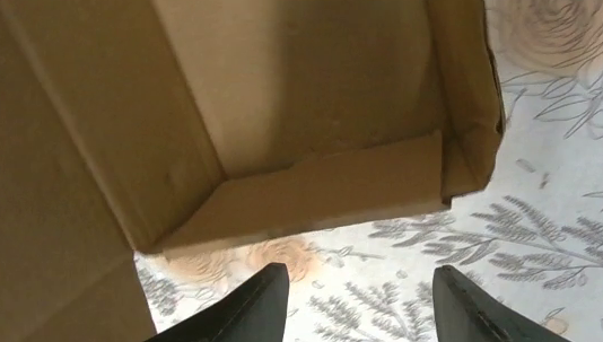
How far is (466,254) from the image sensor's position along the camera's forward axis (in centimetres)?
18.7

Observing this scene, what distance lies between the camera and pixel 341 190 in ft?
0.519

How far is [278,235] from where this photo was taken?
6.07 inches

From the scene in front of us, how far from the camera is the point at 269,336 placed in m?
0.119

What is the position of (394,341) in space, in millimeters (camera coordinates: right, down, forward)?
(43, 78, 215)

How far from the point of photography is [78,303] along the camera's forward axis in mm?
134

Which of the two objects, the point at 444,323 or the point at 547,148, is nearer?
the point at 444,323

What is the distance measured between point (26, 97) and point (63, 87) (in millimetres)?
11

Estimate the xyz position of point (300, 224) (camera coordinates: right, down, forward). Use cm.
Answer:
(0.0, 1.6, 15.1)

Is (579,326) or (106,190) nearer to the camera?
(106,190)

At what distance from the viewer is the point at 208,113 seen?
18.9 cm

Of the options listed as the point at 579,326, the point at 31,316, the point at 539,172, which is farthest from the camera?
the point at 579,326

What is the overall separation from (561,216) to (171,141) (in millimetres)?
142

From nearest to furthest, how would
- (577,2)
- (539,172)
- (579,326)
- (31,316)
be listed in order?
1. (31,316)
2. (577,2)
3. (539,172)
4. (579,326)

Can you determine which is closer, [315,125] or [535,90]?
[535,90]

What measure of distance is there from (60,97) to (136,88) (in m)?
0.028

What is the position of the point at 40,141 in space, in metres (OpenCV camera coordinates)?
(-0.064, -0.007, 0.131)

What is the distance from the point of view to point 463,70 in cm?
15.8

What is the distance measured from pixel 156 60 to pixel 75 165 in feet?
0.165

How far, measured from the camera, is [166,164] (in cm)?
16.8

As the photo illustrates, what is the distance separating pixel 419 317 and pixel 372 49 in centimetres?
11.6

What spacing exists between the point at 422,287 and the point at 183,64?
0.127m

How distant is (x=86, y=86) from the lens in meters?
0.145
